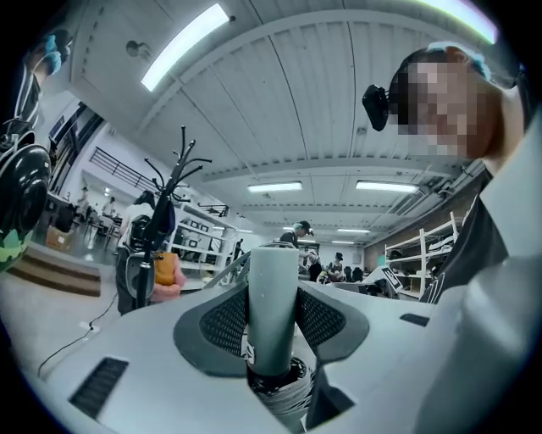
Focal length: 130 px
Query: Which object lies further away from the lens, the point at <292, 181> or the umbrella at <273, 284>? Answer in JSON.
Result: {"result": "point at <292, 181>"}
Query: Please estimate how far the umbrella at <273, 284> lies from the point at <192, 165>. Report lengths in cm. Answer in JSON.
Result: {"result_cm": 337}
Query: Is the point at <192, 165> nearer than 600 cm to the camera or not? Answer in JSON.
Result: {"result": true}
Query: Guess how far the point at <207, 279> is from the lens. Report lengths in cm. Answer in JSON.
Result: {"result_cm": 227}
Query: Which of the two, the point at <362, 181> or the point at <196, 226>, is further from the camera? Answer in JSON.
Result: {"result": "point at <196, 226>"}
Query: What is the depth value of the point at <298, 311>, in cm? Answer in JSON.
Result: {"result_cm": 8}
